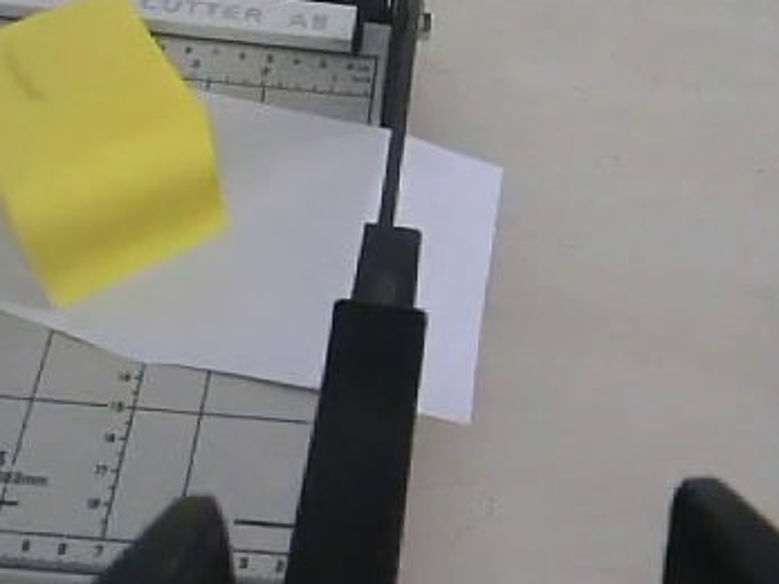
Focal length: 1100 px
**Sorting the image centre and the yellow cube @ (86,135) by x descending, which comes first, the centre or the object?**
the centre

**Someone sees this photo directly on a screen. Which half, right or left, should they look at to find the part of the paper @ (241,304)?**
left

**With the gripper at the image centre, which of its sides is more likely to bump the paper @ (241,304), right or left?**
left

